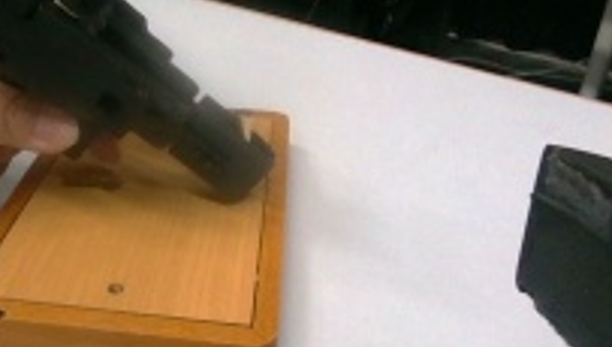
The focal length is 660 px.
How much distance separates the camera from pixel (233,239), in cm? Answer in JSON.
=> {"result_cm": 26}
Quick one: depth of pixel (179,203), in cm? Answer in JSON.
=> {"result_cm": 28}
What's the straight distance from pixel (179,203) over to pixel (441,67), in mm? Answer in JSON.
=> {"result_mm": 275}
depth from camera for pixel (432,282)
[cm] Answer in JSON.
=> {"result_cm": 29}
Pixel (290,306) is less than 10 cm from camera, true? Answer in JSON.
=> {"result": false}
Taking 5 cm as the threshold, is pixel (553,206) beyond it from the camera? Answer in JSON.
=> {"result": true}
